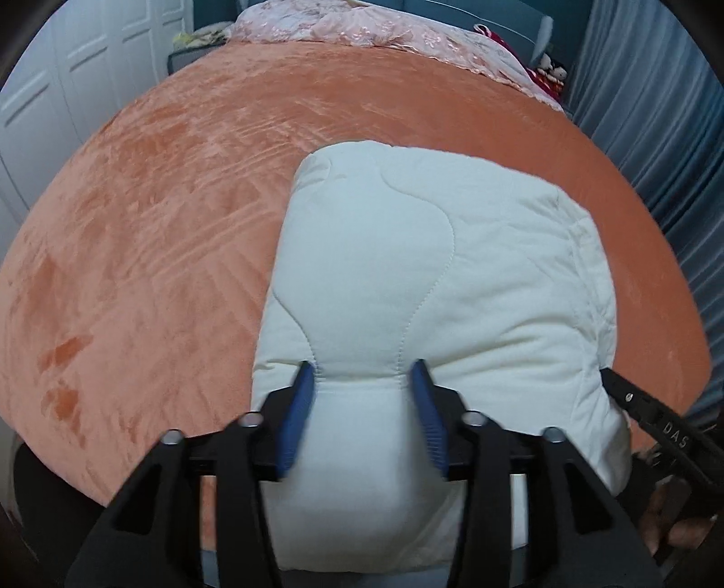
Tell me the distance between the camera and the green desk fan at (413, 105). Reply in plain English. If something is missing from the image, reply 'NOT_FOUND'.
NOT_FOUND
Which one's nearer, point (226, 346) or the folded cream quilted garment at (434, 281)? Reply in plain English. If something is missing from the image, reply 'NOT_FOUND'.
Between point (226, 346) and the folded cream quilted garment at (434, 281), the lens is nearest to the folded cream quilted garment at (434, 281).
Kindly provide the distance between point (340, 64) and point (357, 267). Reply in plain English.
The actual distance between point (340, 64) and point (357, 267) is close to 80.0 cm.
